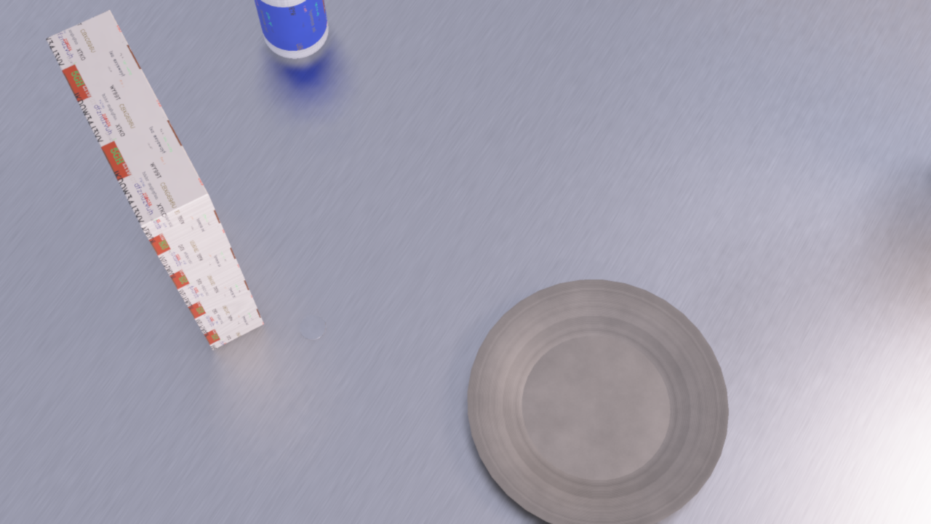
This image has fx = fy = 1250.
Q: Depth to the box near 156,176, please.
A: Approx. 92.4 cm
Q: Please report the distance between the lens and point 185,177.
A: Approx. 92.4 cm
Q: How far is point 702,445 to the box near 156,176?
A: Approx. 54.9 cm
